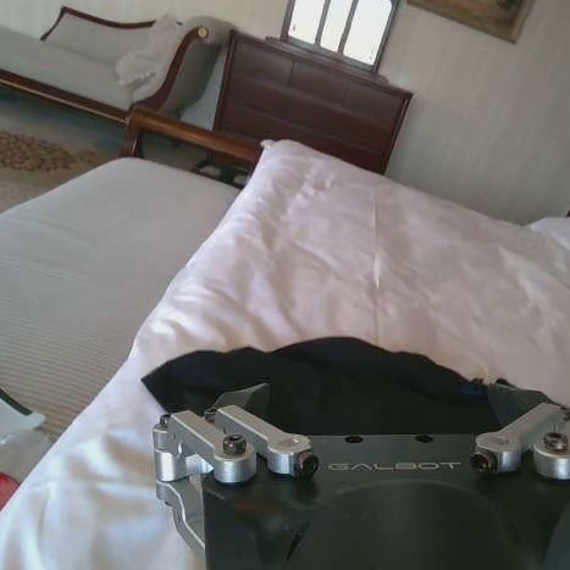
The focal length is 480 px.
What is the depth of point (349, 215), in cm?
116.7
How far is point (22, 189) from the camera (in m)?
2.121
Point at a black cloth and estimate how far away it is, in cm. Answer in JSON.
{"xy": [333, 386], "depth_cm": 56.6}
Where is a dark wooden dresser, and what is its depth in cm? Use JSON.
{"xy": [282, 90], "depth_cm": 299.5}
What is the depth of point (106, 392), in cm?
48.9
